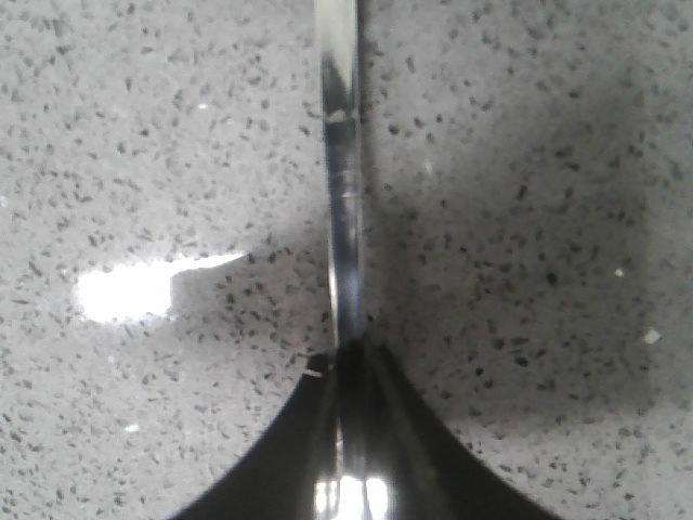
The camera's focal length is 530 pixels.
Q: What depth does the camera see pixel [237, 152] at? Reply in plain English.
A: Relative to the camera, pixel [237, 152] sits at a depth of 11.6 cm.
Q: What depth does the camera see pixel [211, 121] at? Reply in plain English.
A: Relative to the camera, pixel [211, 121] sits at a depth of 11.5 cm.
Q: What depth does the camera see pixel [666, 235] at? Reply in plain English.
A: Relative to the camera, pixel [666, 235] sits at a depth of 11.6 cm.
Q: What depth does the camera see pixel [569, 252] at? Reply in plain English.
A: Relative to the camera, pixel [569, 252] sits at a depth of 11.7 cm.
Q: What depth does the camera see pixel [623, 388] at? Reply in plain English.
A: Relative to the camera, pixel [623, 388] sits at a depth of 12.4 cm.
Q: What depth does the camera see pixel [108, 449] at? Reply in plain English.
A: Relative to the camera, pixel [108, 449] sits at a depth of 13.4 cm.
